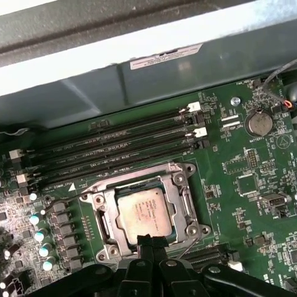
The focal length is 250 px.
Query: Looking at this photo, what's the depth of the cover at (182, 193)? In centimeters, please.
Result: 20.8cm
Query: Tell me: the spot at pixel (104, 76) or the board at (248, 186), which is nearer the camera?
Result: The spot at pixel (104, 76)
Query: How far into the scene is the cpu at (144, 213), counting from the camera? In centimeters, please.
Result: 20.4cm
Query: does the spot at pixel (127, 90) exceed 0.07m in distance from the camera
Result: Yes
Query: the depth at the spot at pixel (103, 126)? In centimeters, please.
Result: 20.8cm
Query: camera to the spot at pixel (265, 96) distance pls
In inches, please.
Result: 8.5in
